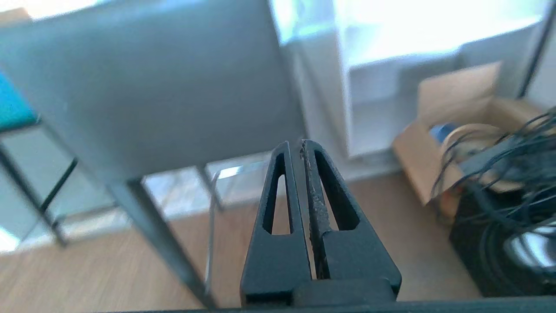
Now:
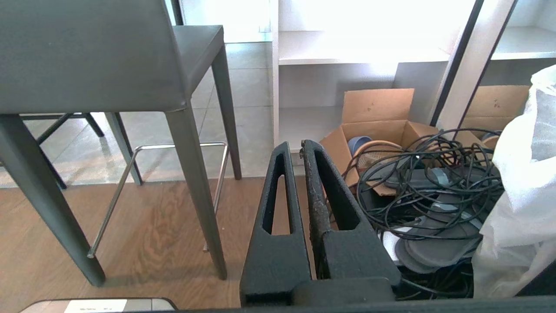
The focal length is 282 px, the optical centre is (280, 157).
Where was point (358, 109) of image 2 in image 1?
[436, 96]
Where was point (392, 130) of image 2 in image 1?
[476, 110]
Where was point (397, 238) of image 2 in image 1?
[545, 240]
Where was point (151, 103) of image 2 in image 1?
[271, 146]
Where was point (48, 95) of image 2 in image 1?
[173, 157]
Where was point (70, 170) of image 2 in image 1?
hidden
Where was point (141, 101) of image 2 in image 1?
[262, 146]
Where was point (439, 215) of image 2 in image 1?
out of view
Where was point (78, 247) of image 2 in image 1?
[197, 285]
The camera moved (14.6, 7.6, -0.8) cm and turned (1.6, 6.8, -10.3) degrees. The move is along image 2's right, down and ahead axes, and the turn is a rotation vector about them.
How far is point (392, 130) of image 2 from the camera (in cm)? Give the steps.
In image 1: (476, 110)
Lens distortion: small
With the camera's turn undone = (476, 110) rotated by (-1.6, -6.8, 10.3) degrees = (434, 151)
Parallax in x = 434 − 392 = 42 px
Pixels from centre = 434 − 280 = 154 px
Depth = (focal length × move right − pixels from centre × move ahead) ÷ parallax = (282 × 14.6 − 154 × (-0.8)) ÷ 42 = (4117.2 − (-123.2)) ÷ 42 = 4240.4 ÷ 42 = 101.0 cm
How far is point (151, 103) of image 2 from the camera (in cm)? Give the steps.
In image 1: (271, 146)
Lens distortion: small
With the camera's turn undone = (271, 146) rotated by (-1.6, -6.8, 10.3) degrees = (239, 149)
Parallax in x = 239 − 151 = 88 px
Pixels from centre = 239 − 280 = -41 px
Depth = (focal length × move right − pixels from centre × move ahead) ÷ parallax = (282 × 14.6 − (-41) × (-0.8)) ÷ 88 = (4117.2 − 32.8) ÷ 88 = 4084.4 ÷ 88 = 46.4 cm
